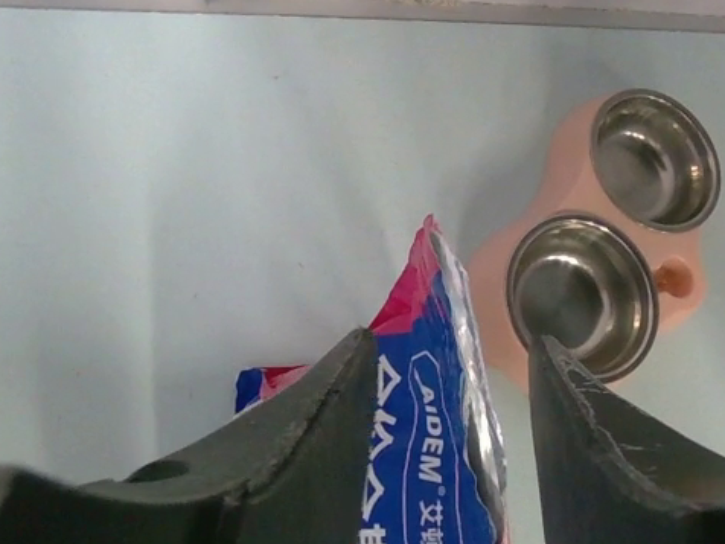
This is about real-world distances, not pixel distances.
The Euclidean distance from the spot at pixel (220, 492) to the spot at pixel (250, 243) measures 43.1 centimetres.
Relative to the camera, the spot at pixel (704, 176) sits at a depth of 55.0 centimetres.
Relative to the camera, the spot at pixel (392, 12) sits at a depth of 57.6 centimetres.
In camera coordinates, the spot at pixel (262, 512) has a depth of 8.0 centimetres.
